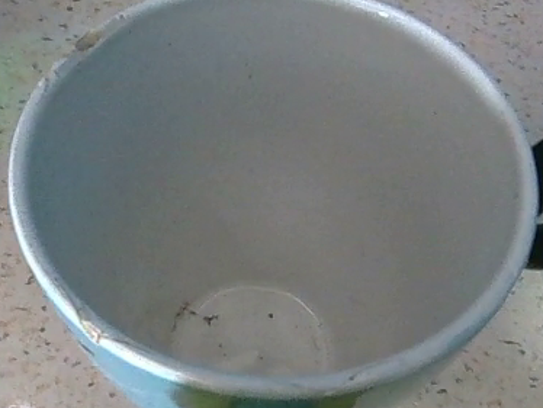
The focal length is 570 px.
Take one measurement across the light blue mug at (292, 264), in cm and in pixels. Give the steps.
Physical size ≈ 7.5 cm
Opposite edges: (107, 376), (520, 127)
Size in pixels = √((520 - 107)² + (376 - 127)²) = 482 px
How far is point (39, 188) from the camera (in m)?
0.084
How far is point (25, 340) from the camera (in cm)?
18.5
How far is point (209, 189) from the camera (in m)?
0.129
